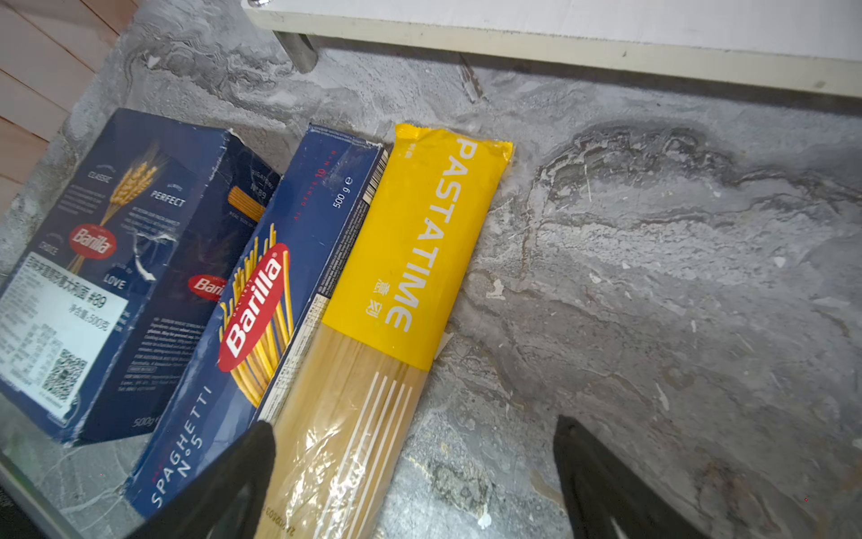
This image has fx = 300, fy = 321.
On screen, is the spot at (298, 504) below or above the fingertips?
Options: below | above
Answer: below
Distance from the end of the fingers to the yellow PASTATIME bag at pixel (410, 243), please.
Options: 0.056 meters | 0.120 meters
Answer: 0.120 meters
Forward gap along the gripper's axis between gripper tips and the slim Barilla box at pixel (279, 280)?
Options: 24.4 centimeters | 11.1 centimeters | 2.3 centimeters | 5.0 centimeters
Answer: 11.1 centimeters
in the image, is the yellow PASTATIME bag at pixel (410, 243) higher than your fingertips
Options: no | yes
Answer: yes
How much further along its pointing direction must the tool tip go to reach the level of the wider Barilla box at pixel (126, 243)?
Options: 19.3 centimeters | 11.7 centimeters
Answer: 11.7 centimeters
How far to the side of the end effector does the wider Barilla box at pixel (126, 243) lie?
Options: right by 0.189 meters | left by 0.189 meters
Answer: left by 0.189 meters
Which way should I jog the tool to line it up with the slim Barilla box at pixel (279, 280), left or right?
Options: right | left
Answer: left
